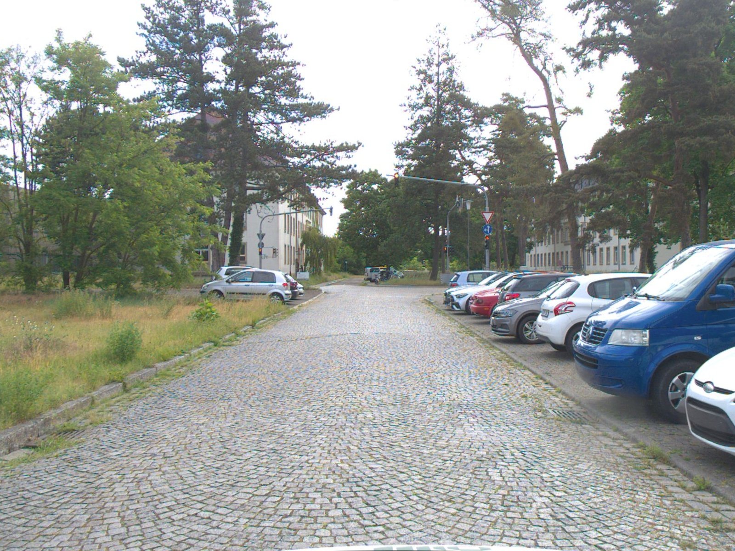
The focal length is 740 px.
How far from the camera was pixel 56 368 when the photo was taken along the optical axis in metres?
9.79

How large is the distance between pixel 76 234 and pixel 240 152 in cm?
2582

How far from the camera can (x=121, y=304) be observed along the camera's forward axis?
26892 mm

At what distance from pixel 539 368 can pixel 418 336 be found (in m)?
5.44

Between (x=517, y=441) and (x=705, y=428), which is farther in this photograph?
(x=517, y=441)

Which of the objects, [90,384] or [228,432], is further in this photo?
[90,384]

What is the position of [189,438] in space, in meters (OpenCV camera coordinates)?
(-1.68, 1.47, 7.08)

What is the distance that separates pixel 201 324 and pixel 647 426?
1223 centimetres

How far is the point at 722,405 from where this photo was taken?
5.99 metres

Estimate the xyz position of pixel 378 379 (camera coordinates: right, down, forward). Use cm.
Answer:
(16, 138, 1038)

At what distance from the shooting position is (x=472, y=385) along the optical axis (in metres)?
10.0

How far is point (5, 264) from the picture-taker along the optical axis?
1260 inches

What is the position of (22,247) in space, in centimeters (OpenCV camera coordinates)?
(-1390, -107, 3043)

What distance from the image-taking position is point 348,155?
53744mm

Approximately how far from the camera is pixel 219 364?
12.5 metres

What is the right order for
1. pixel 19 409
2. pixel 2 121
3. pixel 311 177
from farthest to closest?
1. pixel 311 177
2. pixel 2 121
3. pixel 19 409

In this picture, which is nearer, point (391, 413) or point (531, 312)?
point (391, 413)

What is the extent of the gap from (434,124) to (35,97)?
47911 millimetres

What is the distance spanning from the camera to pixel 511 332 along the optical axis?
1613 cm

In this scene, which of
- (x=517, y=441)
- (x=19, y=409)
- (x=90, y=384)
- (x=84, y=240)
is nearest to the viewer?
(x=517, y=441)

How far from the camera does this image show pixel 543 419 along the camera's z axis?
314 inches

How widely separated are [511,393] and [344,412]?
2.56 meters

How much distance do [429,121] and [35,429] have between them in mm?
70996
